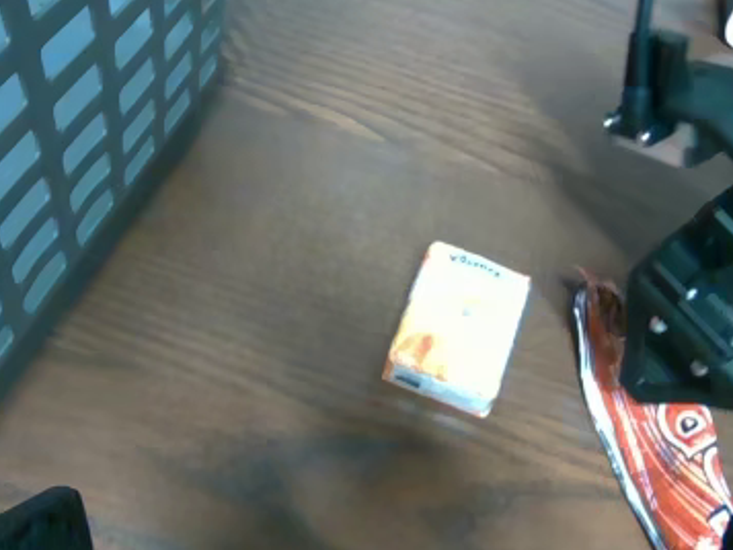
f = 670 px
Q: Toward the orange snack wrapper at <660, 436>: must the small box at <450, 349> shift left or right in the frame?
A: Right.
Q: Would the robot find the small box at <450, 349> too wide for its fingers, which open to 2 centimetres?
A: Yes.
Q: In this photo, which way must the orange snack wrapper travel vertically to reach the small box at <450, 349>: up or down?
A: Up.
